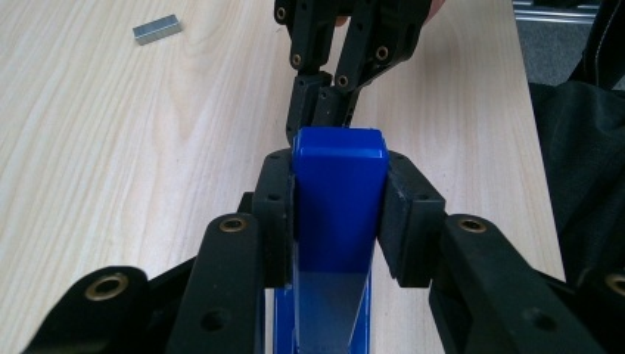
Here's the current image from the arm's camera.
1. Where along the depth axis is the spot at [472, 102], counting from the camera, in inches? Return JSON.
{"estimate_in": 8.9}
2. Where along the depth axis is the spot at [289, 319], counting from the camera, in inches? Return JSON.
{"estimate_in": 6.6}
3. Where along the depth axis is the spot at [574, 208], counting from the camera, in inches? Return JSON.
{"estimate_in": 8.6}
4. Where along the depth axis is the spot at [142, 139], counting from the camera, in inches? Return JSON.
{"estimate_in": 8.9}
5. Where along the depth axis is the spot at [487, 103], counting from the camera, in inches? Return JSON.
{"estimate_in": 8.9}
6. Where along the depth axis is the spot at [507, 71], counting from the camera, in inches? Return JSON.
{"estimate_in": 9.3}
